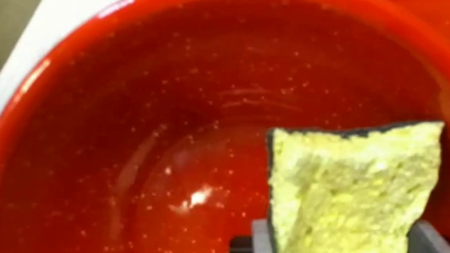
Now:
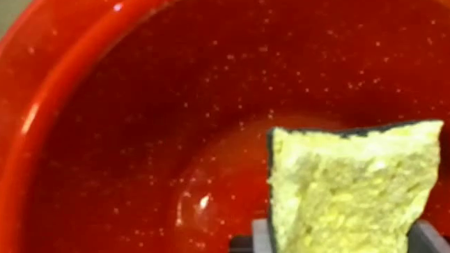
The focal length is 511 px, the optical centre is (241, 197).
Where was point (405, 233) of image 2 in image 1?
moved
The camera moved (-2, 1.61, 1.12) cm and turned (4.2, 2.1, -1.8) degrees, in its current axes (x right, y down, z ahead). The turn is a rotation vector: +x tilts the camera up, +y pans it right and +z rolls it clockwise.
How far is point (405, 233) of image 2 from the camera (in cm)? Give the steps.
Match in image 1: it moved, so can't triangulate
Depth ≈ 16.3 cm
